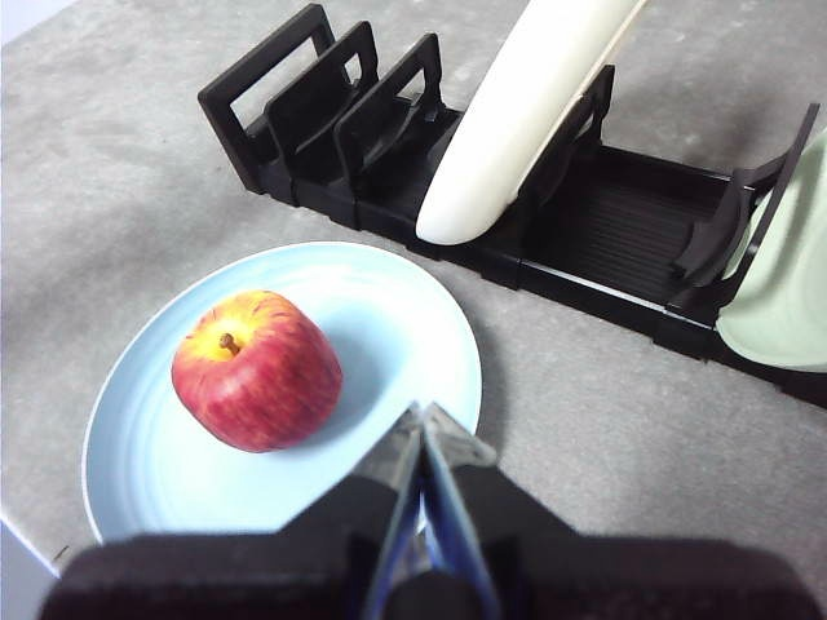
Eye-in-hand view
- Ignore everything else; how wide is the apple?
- About 7.4 cm.
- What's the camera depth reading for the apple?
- About 24.4 cm.
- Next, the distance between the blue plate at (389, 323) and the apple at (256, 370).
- About 10.0 cm.
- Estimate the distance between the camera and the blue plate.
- About 32.9 cm.
